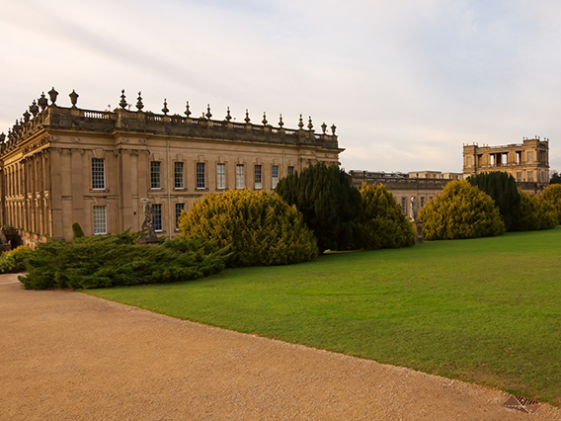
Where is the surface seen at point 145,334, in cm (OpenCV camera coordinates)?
(-243, 223, 849)

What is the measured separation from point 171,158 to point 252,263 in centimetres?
2322

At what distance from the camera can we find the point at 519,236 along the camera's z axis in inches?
1171

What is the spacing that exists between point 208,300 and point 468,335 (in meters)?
5.97

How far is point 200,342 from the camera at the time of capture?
7894 mm

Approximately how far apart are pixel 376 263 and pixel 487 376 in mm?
11681

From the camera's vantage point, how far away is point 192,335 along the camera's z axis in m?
8.33

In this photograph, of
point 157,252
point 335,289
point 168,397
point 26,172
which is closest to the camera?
point 168,397

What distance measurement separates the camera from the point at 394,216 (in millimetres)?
25591

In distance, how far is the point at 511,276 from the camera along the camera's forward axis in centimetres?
1313

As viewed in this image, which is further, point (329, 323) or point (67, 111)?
point (67, 111)

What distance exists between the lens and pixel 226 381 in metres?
6.14

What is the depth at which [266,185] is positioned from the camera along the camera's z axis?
150 feet

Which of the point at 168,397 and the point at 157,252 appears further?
the point at 157,252

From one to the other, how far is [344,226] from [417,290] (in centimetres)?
1169

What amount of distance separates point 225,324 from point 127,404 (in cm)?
338

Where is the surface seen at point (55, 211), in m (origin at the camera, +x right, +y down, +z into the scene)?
(-16.75, 0.11, 35.18)

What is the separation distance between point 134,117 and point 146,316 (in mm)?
30507

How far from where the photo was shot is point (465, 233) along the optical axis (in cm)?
3131

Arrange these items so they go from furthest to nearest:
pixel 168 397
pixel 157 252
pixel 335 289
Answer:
pixel 157 252 → pixel 335 289 → pixel 168 397

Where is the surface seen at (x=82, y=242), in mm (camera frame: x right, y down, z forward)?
(-7433, 1205, 17705)

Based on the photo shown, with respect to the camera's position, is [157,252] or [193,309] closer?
[193,309]

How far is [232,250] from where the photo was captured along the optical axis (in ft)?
62.2
